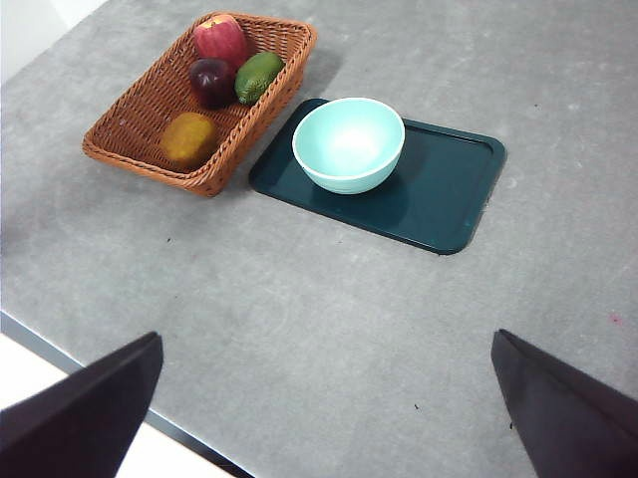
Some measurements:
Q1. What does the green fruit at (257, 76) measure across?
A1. 4.3 centimeters

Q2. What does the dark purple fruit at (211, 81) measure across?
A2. 5.3 centimeters

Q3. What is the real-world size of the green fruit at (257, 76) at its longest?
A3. 7.2 centimeters

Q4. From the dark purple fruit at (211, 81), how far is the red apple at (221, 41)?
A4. 6.6 centimeters

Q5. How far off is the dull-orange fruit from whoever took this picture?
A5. 52.2 centimeters

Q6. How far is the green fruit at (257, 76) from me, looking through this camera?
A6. 56.0 centimeters

